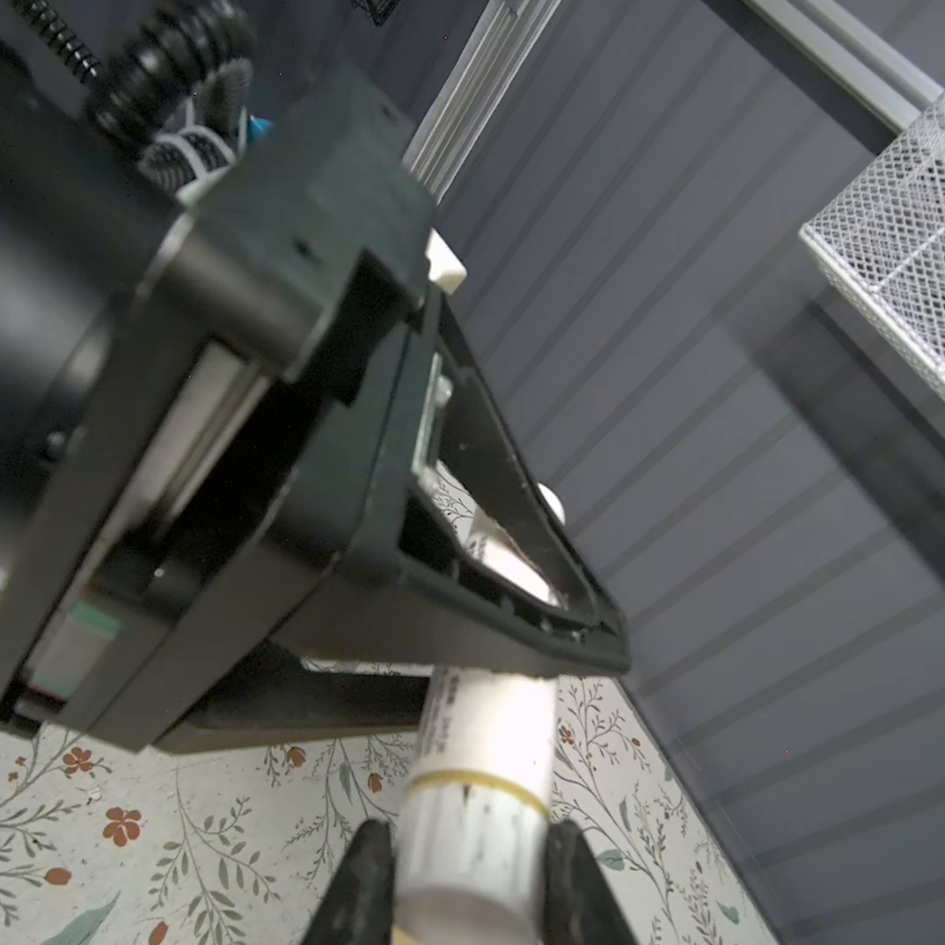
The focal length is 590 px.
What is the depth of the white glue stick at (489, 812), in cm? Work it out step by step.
Physical size ≈ 2.3 cm
Edge pixels: (403, 806), (548, 817)
Apparent size = √((548 - 403)² + (817 - 806)²) = 145 px
Depth = focal length · physical size / apparent size = 590 · 2.3 / 145 = 9.4 cm
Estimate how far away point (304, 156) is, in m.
0.064
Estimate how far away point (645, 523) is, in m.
0.605
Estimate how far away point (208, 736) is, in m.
0.097
